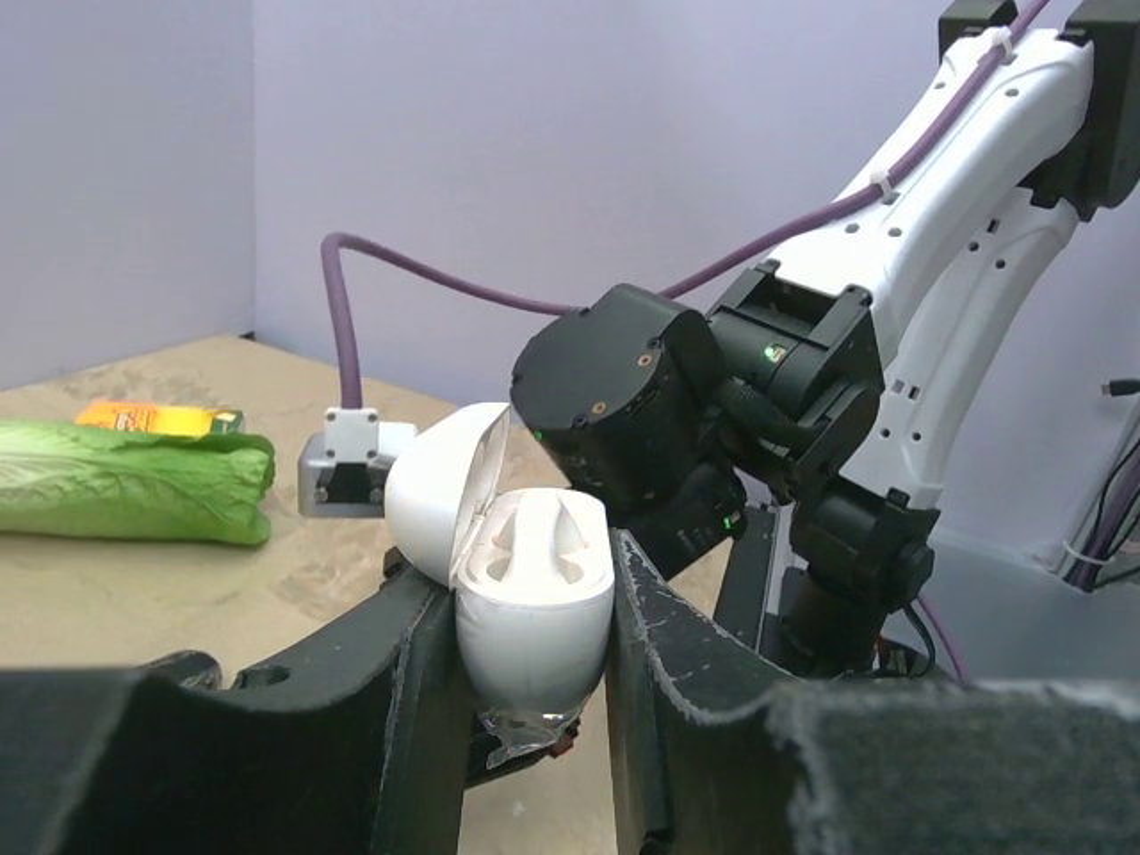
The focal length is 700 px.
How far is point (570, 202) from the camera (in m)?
0.763
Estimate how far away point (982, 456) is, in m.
0.709
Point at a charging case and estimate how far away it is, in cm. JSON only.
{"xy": [524, 556], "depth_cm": 10.4}
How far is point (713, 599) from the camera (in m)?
0.572
